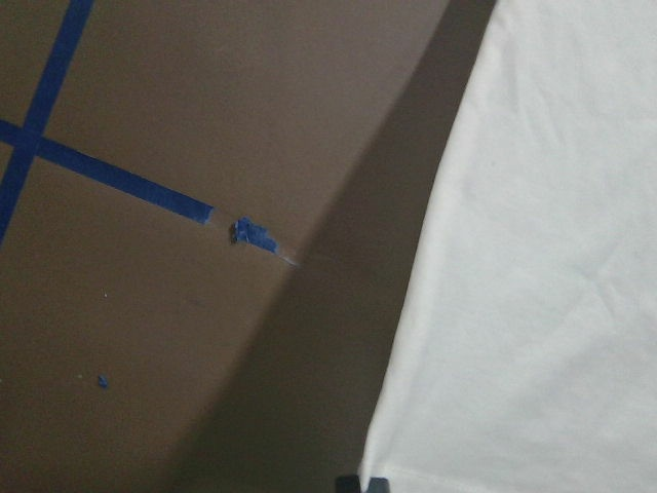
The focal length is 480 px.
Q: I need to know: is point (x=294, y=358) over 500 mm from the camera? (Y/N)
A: N
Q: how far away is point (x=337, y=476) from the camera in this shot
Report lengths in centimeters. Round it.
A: Around 25 cm
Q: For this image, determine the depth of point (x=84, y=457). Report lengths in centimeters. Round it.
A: Around 24 cm
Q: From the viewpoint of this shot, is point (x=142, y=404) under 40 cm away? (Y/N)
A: Y
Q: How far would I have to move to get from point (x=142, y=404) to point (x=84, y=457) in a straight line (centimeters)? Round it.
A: Around 4 cm
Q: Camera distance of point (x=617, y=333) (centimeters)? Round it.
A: Around 24 cm
